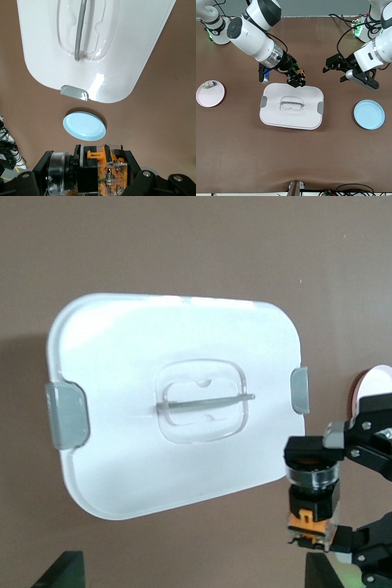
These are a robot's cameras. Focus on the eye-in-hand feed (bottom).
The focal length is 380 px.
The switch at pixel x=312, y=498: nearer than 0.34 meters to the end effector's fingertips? yes
